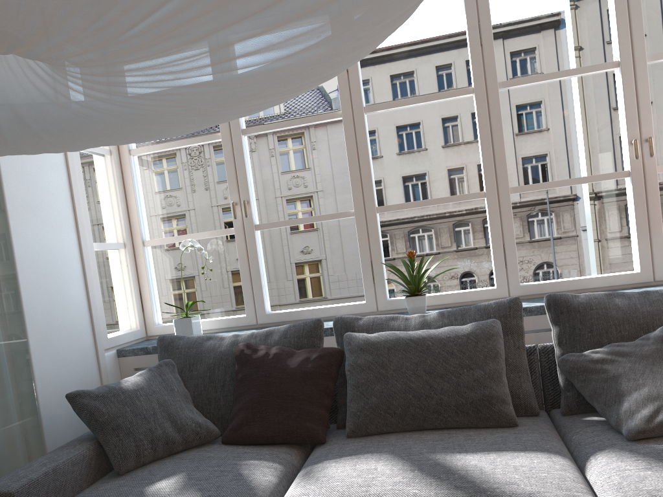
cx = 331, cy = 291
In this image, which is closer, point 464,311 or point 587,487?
point 587,487

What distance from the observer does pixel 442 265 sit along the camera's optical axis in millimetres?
57186

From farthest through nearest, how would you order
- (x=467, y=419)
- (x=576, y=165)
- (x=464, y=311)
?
(x=576, y=165) → (x=464, y=311) → (x=467, y=419)

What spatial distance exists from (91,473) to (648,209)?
277 centimetres

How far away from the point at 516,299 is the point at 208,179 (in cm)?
6260

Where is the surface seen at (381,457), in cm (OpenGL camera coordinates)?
(17, -58, -199)

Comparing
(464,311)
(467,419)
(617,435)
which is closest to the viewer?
(617,435)

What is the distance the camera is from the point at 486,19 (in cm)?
286

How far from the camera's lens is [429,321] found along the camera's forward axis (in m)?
2.47

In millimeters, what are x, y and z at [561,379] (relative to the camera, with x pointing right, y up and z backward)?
(916, -351, -2280)

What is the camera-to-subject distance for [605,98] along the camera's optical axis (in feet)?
154

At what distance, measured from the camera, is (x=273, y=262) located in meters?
61.7

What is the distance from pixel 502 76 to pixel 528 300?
55710 millimetres

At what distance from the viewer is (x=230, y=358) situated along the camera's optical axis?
2.58 m

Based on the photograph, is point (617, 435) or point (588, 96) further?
point (588, 96)

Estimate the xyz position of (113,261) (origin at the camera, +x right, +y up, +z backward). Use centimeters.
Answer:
(-1392, 194, -3658)

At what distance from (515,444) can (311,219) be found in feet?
5.48

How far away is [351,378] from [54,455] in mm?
1153

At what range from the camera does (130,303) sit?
20635mm

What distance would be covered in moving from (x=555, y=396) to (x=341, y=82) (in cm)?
189

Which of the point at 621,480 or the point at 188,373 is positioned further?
the point at 188,373

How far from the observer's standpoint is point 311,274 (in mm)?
60717

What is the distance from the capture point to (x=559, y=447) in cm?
193
